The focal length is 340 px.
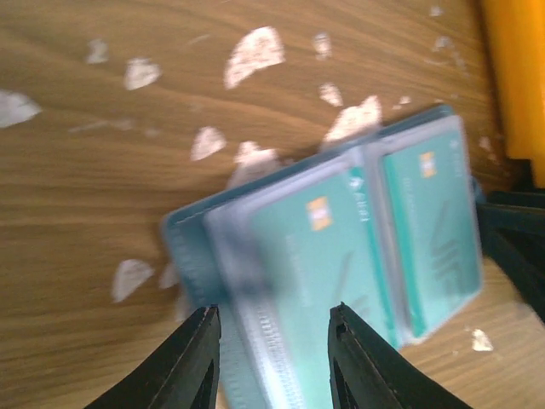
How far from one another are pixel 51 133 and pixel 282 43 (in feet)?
0.27

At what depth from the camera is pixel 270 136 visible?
0.12 m

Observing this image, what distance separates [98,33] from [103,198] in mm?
44

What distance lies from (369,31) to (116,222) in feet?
0.42

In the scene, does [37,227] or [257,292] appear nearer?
[37,227]

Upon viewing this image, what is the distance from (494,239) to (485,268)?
0.05m

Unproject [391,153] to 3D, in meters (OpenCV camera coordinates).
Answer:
(0.049, -0.022, 0.137)

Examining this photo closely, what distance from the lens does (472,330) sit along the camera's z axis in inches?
8.06

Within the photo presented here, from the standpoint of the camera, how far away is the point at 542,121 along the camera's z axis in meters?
0.17

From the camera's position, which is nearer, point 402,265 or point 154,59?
point 154,59

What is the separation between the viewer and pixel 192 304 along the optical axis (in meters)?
0.10

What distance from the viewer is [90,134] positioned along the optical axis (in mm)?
89

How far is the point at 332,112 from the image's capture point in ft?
0.44

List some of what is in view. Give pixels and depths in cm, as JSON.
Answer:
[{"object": "card holder", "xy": [186, 250], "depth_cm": 10.0}]

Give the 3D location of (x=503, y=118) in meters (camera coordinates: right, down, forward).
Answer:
(0.142, -0.055, 0.202)

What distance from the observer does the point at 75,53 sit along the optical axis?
8.6 centimetres

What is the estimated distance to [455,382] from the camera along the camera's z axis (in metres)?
0.20

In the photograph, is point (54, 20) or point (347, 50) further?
point (347, 50)
